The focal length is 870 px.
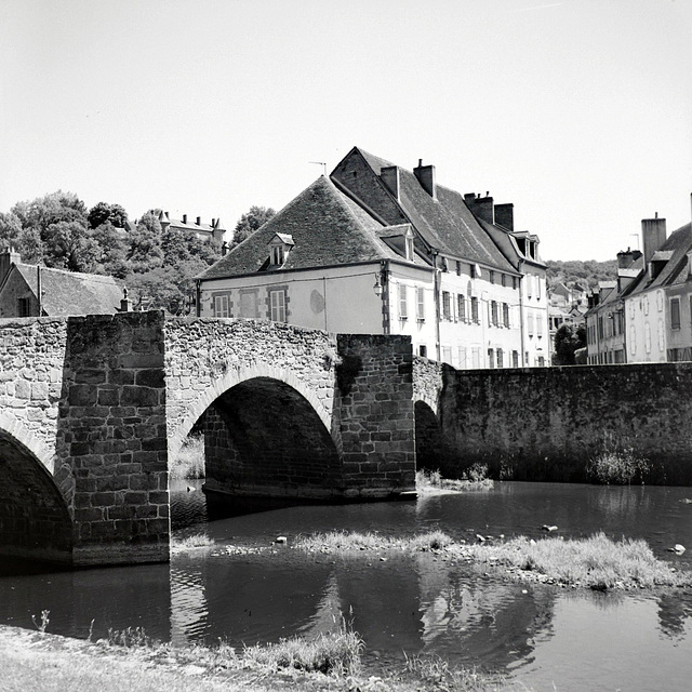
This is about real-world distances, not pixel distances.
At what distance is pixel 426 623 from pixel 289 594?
220 centimetres

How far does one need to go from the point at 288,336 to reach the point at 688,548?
8232 mm

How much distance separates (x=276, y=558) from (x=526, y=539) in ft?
14.1

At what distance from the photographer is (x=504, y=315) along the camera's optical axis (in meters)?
38.2

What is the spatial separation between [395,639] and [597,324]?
40.7 metres

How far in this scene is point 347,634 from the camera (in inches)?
377

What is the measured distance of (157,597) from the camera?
1138 cm

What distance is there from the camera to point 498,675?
27.6 ft

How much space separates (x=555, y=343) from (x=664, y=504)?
40.7 meters

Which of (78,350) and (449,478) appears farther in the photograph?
(449,478)

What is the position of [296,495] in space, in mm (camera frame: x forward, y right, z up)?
(20156, -1143, -3480)

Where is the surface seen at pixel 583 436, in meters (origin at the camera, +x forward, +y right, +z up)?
(23.12, 6.33, -2.41)

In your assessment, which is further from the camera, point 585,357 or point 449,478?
point 585,357

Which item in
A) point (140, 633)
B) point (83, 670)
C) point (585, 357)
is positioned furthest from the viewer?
point (585, 357)

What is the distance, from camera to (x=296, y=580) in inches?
489

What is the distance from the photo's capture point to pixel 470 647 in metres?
9.35

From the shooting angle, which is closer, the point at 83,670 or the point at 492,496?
the point at 83,670

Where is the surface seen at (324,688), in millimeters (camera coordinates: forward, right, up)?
(8164, -198, -3221)

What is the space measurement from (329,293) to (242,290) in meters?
3.55

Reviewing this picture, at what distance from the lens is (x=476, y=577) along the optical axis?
12383 millimetres

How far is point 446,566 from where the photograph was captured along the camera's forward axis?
13172 mm

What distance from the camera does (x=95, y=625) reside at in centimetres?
1013

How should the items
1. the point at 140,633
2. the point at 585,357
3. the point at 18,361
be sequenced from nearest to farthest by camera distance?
1. the point at 140,633
2. the point at 18,361
3. the point at 585,357
